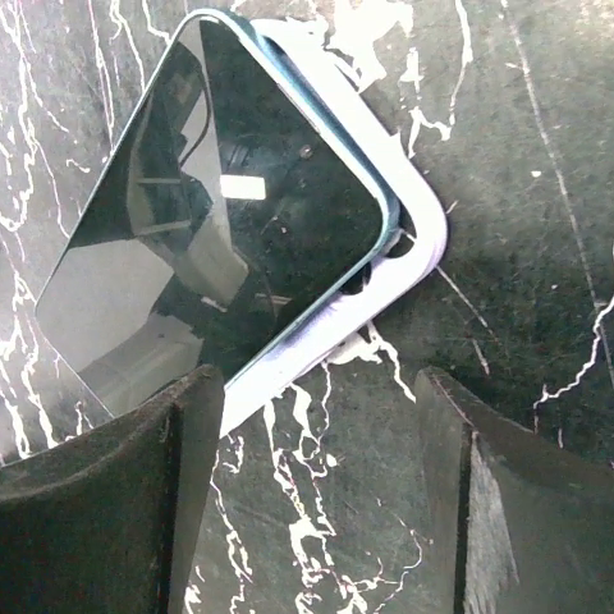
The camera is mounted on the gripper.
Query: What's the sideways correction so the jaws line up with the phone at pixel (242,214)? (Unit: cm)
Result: Probably 1.9 cm to the left.
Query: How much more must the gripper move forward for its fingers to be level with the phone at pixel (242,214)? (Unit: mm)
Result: 30 mm from the fingertips.
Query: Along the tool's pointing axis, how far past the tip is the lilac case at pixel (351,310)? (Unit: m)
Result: Looks like 0.013 m.
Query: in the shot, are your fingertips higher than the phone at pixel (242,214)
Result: No.
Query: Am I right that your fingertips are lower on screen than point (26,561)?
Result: No.
